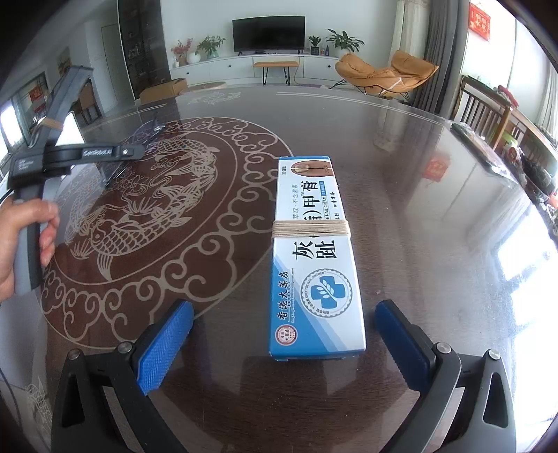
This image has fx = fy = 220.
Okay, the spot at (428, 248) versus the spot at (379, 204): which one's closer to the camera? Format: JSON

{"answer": "spot at (428, 248)"}

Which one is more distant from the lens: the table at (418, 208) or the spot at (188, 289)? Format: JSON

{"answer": "table at (418, 208)"}

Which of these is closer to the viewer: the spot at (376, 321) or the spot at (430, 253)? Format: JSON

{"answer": "spot at (376, 321)"}

